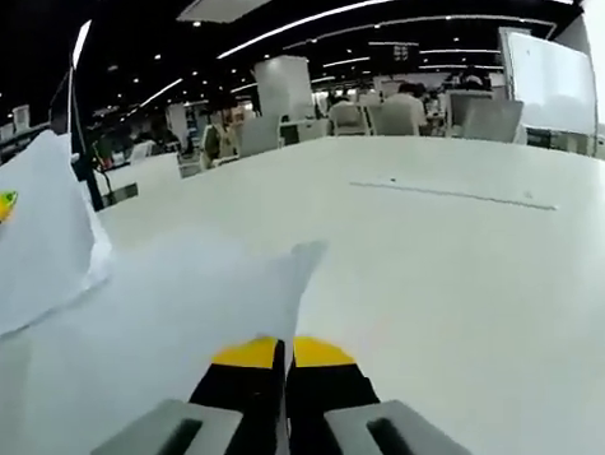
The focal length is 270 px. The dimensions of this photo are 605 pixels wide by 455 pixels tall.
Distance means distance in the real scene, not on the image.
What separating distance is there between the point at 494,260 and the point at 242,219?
270 mm

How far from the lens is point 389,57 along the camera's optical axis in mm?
2335

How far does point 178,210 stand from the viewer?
0.392 m

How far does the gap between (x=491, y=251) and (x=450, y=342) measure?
0.352 ft

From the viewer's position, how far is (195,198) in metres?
0.445

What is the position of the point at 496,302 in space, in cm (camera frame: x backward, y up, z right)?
(-13.1, -4.8, 12.2)

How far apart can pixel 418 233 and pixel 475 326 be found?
0.390 ft

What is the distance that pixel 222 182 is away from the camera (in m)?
0.531

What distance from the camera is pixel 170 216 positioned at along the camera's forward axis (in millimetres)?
373

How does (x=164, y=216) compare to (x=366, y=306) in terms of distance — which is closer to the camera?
(x=366, y=306)

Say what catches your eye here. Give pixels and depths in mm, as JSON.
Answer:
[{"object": "papers", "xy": [149, 329], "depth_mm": 147}, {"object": "desk", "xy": [487, 264], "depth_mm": 167}]

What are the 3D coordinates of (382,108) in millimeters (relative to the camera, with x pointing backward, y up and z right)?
(-2174, 1055, 738)

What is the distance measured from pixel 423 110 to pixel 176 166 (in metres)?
2.105

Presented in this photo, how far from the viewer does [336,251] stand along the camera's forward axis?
221 millimetres

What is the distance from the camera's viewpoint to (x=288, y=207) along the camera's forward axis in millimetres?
338

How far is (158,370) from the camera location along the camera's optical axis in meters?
0.116

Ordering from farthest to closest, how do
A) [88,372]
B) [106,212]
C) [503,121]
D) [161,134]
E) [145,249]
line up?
1. [161,134]
2. [503,121]
3. [106,212]
4. [145,249]
5. [88,372]

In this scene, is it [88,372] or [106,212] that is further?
[106,212]
